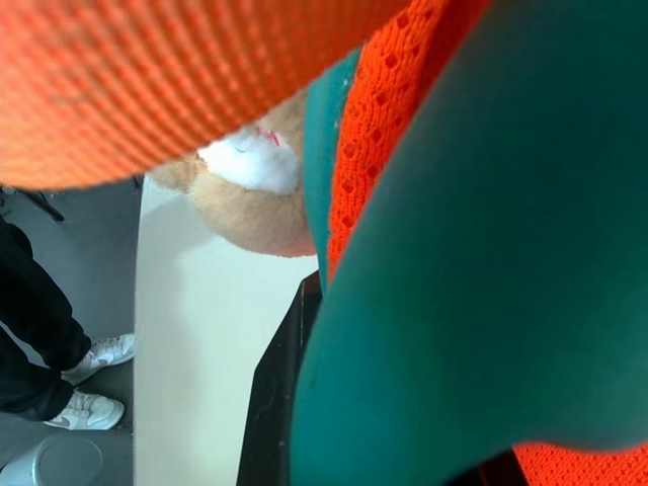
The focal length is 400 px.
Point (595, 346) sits 6.1 cm from the camera.
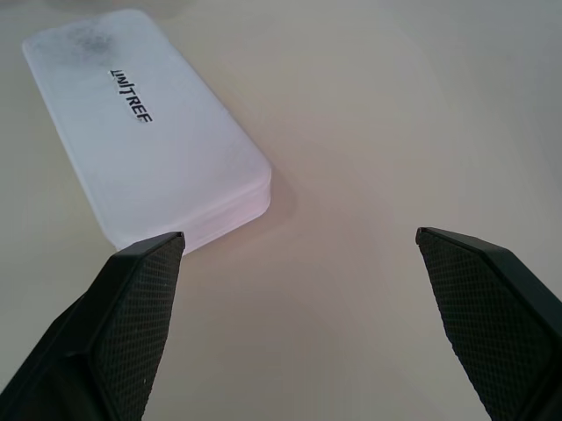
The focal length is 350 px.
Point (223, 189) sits 14.0 cm from the camera.
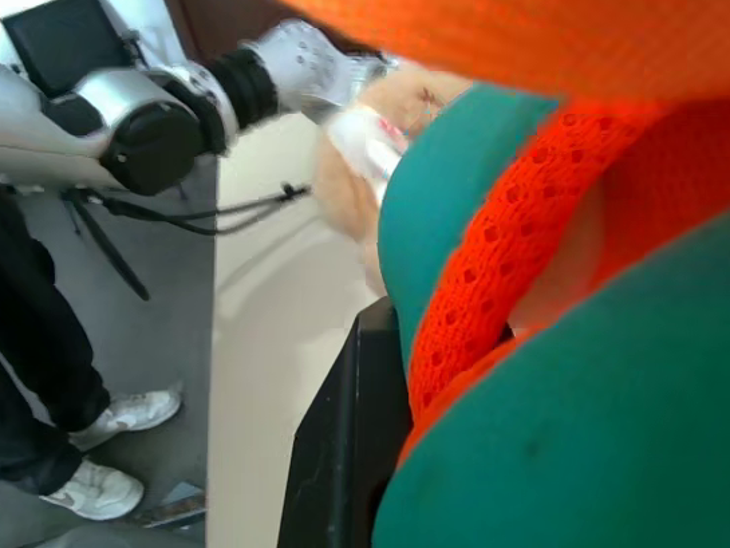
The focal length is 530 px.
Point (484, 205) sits 6.2 cm from the camera.
